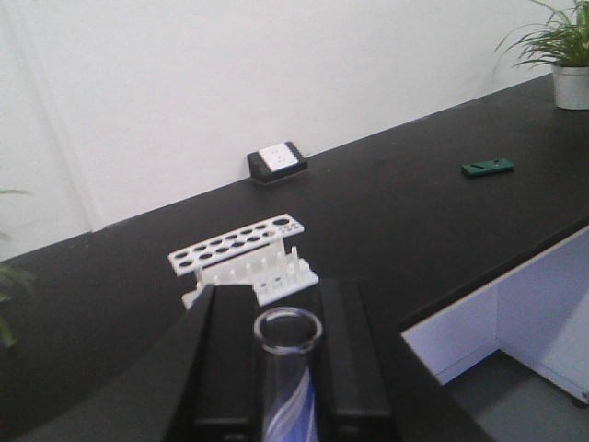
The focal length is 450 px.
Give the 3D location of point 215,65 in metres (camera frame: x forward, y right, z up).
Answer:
(1.155, -0.172, 0.345)

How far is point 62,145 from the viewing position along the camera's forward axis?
1035 mm

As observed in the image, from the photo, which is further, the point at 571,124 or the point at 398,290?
the point at 571,124

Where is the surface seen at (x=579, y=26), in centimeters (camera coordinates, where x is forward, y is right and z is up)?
(132.9, 86.0, 51.2)

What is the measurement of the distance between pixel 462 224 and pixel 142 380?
33.92 inches

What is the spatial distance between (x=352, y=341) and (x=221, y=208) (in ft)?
3.384

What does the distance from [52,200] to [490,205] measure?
959mm

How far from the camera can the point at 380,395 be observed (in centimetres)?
8.6

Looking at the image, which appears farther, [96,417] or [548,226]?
[548,226]

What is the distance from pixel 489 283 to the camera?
71.1 centimetres

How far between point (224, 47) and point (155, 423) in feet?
3.844

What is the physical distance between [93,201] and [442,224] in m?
0.798

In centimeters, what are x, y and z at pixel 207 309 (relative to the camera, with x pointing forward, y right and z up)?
(11.2, -1.9, -2.7)

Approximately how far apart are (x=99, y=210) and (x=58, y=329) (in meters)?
0.410

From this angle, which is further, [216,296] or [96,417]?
[216,296]

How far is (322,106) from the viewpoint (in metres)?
1.349

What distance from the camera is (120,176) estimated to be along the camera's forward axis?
1121mm

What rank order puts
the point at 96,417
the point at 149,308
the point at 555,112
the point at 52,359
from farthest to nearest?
1. the point at 555,112
2. the point at 149,308
3. the point at 52,359
4. the point at 96,417

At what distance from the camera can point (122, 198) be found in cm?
114.0

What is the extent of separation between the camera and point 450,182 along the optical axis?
3.412ft

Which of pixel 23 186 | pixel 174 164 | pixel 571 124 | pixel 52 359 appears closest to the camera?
pixel 52 359

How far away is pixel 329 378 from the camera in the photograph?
94 millimetres

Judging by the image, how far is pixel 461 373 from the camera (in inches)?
58.60
